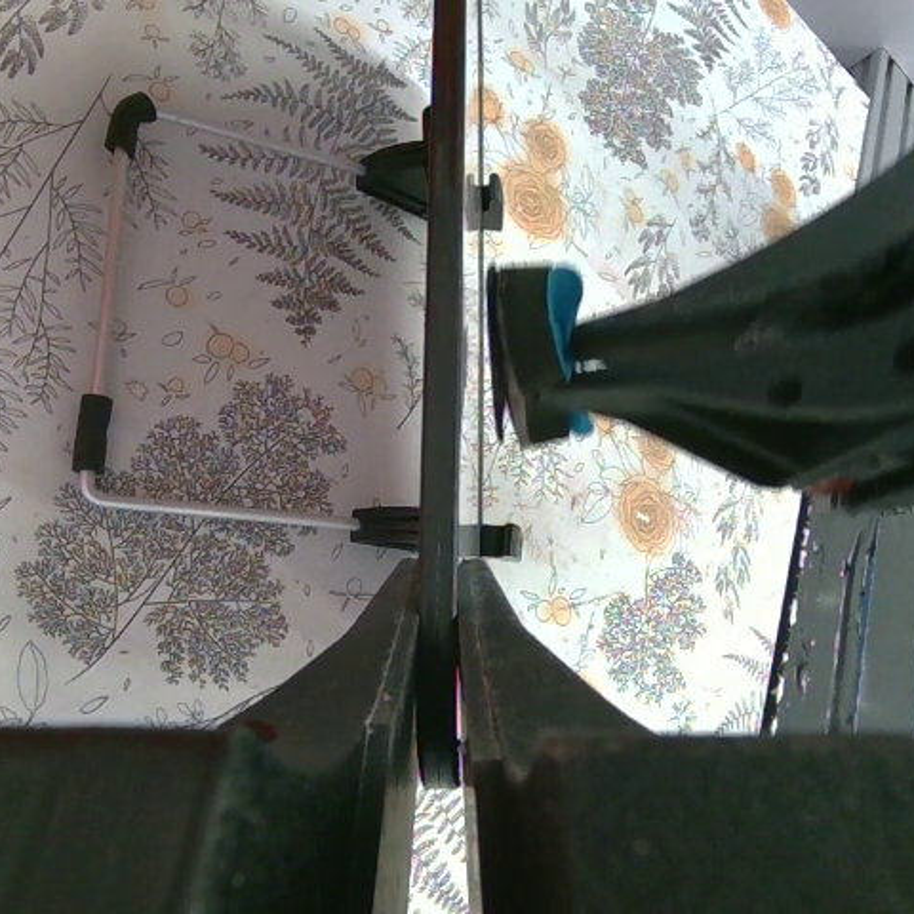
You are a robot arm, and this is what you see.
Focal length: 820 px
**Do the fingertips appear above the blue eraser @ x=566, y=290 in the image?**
no

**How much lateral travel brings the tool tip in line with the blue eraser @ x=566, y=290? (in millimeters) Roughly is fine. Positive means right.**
34

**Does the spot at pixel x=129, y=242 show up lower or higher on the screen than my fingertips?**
higher

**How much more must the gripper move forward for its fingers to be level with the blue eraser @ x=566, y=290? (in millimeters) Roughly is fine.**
105

